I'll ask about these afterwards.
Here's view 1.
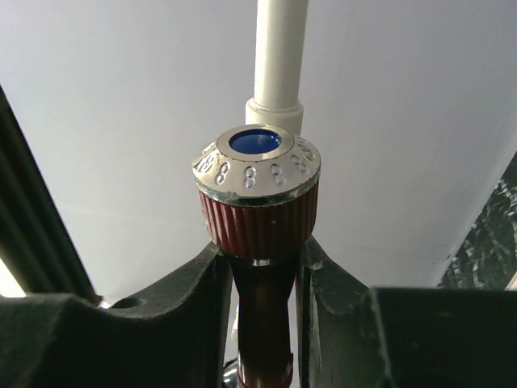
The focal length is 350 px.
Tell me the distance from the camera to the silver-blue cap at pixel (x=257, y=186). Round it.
Estimated at 10 centimetres.
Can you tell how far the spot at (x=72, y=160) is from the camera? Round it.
The camera is 80 centimetres from the spot at (x=72, y=160).
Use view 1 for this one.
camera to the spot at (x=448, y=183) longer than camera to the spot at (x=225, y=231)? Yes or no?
yes
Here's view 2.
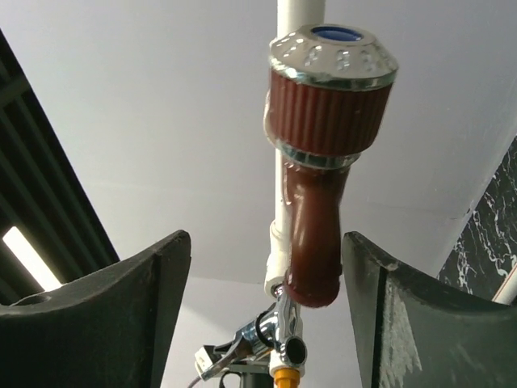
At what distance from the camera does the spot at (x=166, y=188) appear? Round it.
Approximately 89 centimetres.
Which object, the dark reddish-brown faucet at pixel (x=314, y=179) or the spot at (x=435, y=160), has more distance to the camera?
I think the spot at (x=435, y=160).
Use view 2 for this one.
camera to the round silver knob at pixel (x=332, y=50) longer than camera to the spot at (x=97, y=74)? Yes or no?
no
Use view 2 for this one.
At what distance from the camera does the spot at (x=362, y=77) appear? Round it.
Approximately 9 centimetres.
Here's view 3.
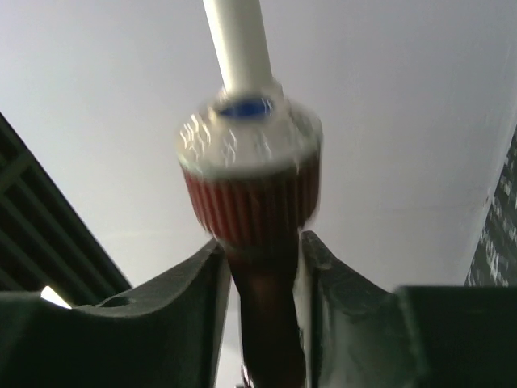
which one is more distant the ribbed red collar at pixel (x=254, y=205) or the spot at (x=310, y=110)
That would be the spot at (x=310, y=110).
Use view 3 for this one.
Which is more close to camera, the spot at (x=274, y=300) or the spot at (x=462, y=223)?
Going with the spot at (x=274, y=300).
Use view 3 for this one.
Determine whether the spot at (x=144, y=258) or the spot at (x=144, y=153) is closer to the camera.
That's the spot at (x=144, y=153).
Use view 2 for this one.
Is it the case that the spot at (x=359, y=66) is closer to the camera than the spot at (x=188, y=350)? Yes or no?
yes
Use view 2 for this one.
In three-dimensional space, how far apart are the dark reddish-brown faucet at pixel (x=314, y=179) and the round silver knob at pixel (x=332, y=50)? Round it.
The distance is about 4 centimetres.
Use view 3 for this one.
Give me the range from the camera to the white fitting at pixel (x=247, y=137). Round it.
Depth: 11 centimetres.
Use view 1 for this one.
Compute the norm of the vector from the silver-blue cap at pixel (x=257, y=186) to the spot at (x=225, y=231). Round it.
About 2 centimetres.
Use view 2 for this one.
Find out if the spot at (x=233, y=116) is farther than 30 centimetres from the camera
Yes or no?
yes
